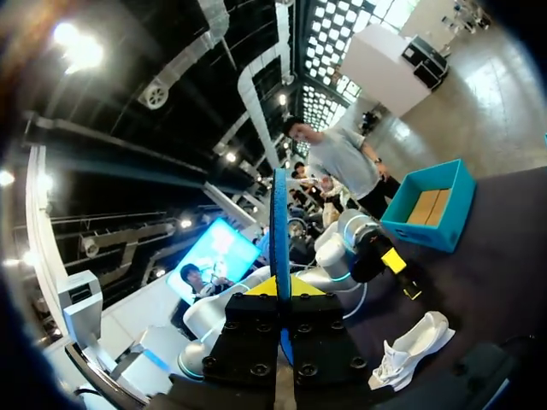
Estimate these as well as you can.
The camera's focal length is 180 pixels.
Point (x=164, y=242) is at a depth of 5.15 m.
Point (x=225, y=131) is at a depth of 5.32 m.
Point (x=326, y=70) is at a depth of 5.04 m.
Point (x=304, y=340) is at a depth of 0.06 m.
Point (x=160, y=152) is at a depth of 3.59 m.
Point (x=314, y=59) is at a depth of 4.84 m.
